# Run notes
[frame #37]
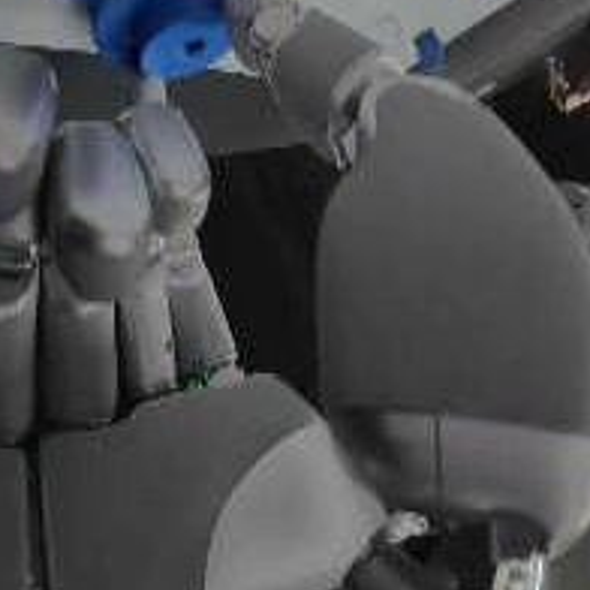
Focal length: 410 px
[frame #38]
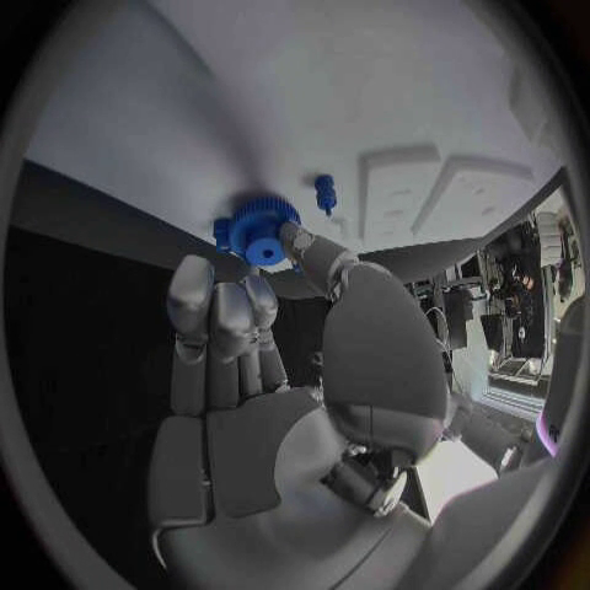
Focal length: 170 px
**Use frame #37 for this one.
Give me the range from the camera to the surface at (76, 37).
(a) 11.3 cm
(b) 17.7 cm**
(a) 11.3 cm

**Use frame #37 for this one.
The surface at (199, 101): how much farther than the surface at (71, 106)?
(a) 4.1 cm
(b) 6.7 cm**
(b) 6.7 cm

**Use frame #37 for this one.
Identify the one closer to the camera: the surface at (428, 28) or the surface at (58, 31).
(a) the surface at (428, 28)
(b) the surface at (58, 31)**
(b) the surface at (58, 31)

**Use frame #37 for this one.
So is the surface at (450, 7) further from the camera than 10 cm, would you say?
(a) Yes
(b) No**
(a) Yes

